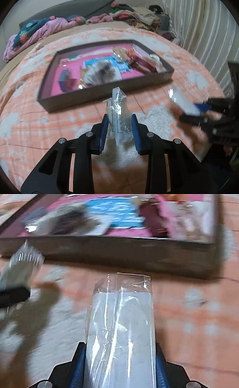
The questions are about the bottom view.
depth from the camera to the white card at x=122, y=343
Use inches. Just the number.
4
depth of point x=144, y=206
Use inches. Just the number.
8
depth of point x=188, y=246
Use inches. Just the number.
6
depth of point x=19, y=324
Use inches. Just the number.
7
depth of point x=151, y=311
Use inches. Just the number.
5
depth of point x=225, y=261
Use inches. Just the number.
7
